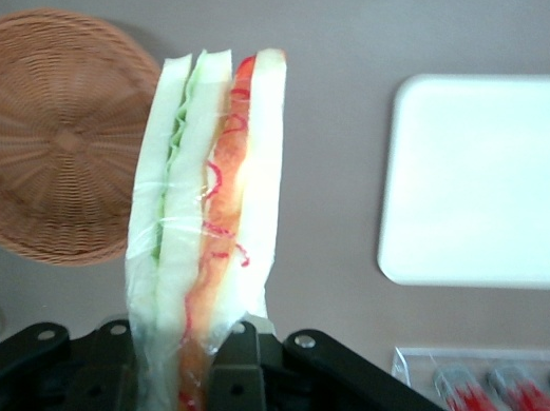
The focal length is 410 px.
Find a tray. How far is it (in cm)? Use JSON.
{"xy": [475, 178], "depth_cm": 50.3}
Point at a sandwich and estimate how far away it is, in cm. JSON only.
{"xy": [206, 220], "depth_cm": 12.0}
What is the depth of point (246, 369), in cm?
9.2
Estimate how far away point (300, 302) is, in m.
0.56
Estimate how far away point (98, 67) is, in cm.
47.3
